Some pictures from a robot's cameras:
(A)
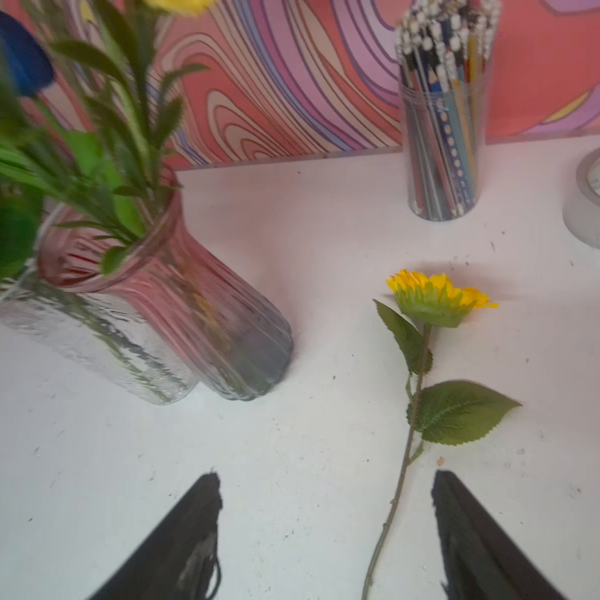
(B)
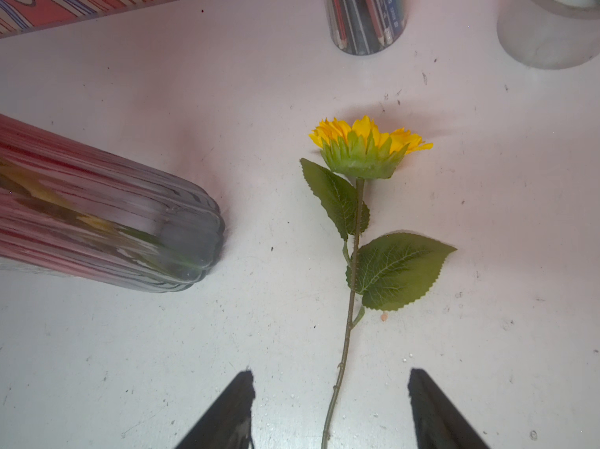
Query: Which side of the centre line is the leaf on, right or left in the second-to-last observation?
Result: right
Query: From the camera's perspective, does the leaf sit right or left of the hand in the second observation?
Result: right
